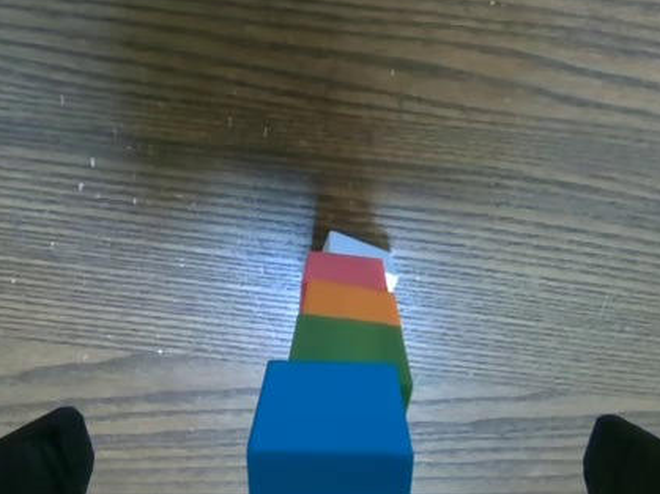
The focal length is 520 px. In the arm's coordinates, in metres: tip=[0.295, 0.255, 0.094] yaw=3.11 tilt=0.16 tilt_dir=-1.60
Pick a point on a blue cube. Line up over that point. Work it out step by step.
Blue cube: at (330, 414)
Going straight down, the gripper lands at: (336, 440)
Error right in the picture ≈ -0.001 m
Error up in the picture ≈ 0.008 m
Picture right, in the arm's axes = (cos(yaw), sin(yaw)) = (cos(3.11), sin(3.11)) = (-1.000, 0.032)
Picture up, in the arm's axes = (-sin(yaw), cos(yaw)) = (-0.032, -1.000)
Move = error right × picture right + error up × picture up = -0.001 × (-1.000, 0.032) + 0.008 × (-0.032, -1.000) = (0.001, -0.008) m
Target = tip + move = (0.295, 0.255) + (0.001, -0.008) = (0.296, 0.247) m
Distance to move = √(0.001² + (-0.008)²) = 0.008 m
Already lined up (within 0.02 m)? 0.008 < 0.02, so yes
